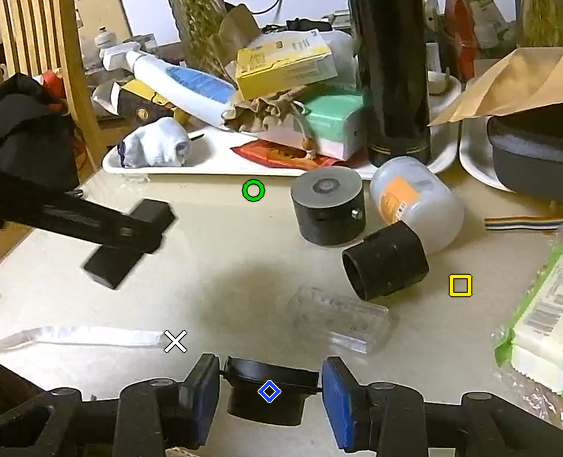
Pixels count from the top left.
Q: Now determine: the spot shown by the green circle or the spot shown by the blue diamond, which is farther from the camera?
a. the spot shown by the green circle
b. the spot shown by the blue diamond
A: a
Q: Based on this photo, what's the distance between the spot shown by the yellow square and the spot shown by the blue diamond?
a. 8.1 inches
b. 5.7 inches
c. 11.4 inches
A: a
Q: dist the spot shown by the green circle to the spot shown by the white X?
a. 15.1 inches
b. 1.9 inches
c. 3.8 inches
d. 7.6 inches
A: d
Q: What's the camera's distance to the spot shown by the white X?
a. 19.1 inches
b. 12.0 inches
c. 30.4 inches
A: b
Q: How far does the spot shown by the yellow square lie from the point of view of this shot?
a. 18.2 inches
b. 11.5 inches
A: b
